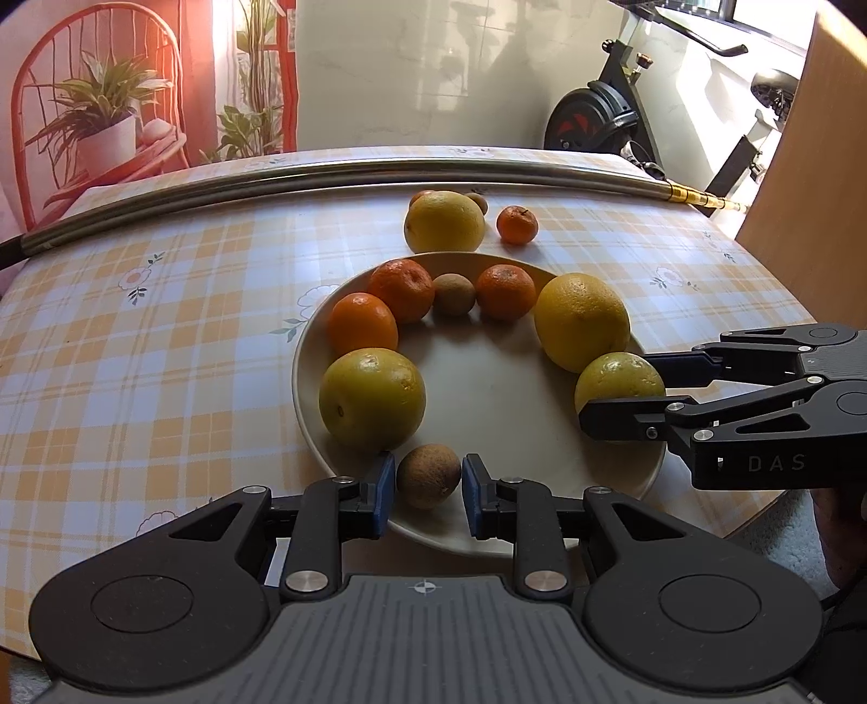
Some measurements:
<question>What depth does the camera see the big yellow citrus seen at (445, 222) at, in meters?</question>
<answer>0.267 m</answer>
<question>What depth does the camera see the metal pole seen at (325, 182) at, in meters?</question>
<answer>0.366 m</answer>
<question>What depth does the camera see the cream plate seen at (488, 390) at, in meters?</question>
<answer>0.220 m</answer>
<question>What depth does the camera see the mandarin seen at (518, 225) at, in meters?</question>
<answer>0.318 m</answer>
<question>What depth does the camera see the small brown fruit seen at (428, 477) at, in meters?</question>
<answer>0.140 m</answer>
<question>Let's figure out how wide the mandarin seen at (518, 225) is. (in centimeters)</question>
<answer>3.6 cm</answer>
